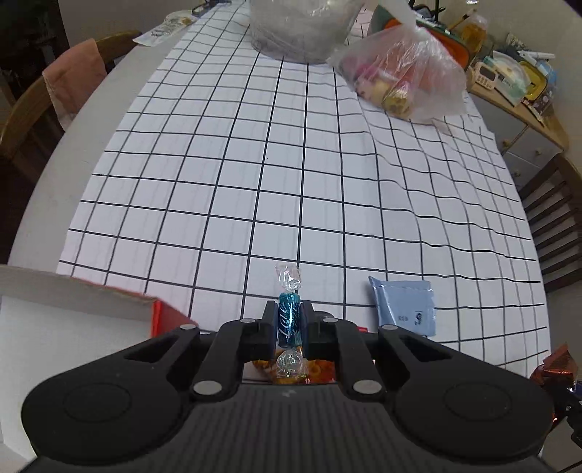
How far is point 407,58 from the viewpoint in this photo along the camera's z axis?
1.015 feet

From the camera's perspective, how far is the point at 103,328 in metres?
0.204

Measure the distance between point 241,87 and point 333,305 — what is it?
339mm

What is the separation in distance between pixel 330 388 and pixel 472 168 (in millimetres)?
459

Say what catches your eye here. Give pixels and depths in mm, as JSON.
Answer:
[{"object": "pale blue sachet", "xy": [404, 306], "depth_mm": 237}, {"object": "blue wrapped candy", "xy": [289, 320], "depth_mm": 128}, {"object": "red box", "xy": [160, 317], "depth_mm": 125}, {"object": "plastic bags", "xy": [400, 73], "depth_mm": 330}, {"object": "checked tablecloth", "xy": [255, 164], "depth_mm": 305}]

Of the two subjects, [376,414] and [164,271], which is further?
[164,271]

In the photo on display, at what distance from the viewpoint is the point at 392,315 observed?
0.741 feet

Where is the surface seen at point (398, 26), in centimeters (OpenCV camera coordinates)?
(16.6, -32.5, 28.9)

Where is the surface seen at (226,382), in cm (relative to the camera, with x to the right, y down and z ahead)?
(-1.6, 3.6, 6.2)

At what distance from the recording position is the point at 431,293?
0.264m

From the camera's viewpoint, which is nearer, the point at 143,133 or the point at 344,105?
the point at 143,133

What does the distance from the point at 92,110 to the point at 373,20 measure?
1.778ft

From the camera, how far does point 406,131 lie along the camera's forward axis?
373 mm

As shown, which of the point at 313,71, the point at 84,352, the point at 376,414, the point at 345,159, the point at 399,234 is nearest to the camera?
the point at 376,414

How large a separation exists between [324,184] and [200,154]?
15.0cm

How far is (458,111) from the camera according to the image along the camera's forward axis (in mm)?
346

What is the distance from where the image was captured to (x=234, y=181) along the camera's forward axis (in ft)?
0.954

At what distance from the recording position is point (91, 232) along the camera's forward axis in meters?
0.240
